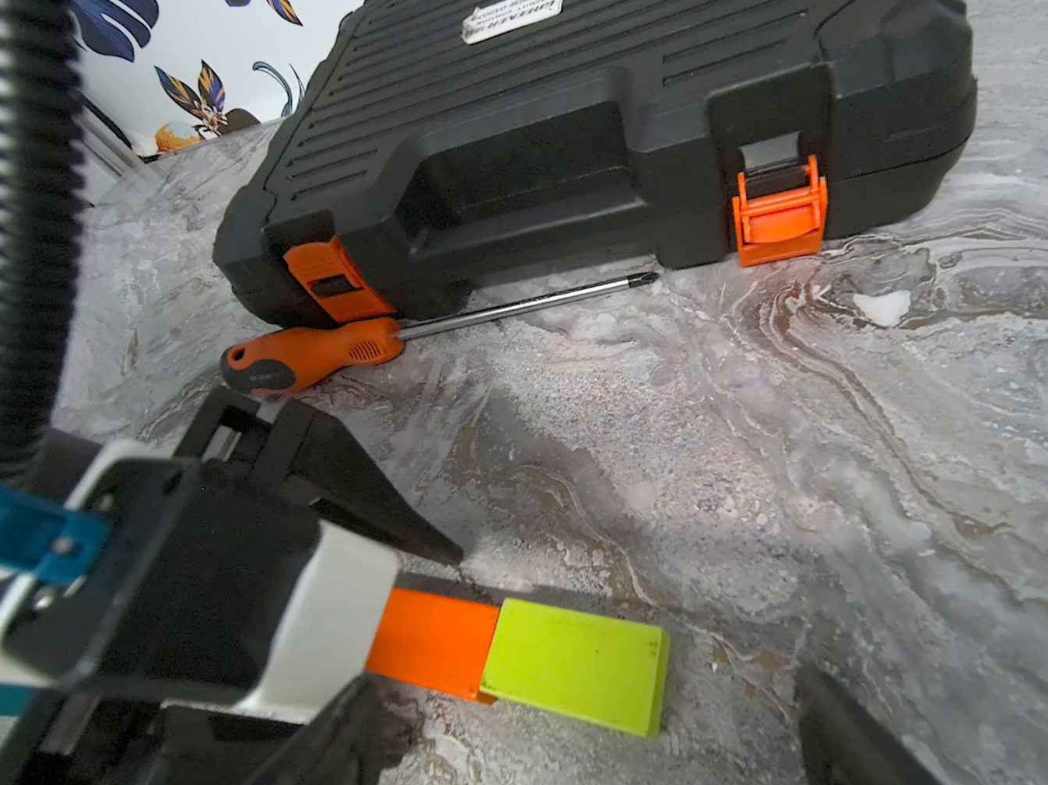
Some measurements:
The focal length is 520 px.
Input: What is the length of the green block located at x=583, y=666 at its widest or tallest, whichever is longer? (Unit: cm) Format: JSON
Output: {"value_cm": 6.1}
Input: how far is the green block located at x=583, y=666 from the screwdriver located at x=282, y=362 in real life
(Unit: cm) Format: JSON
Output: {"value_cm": 23.3}
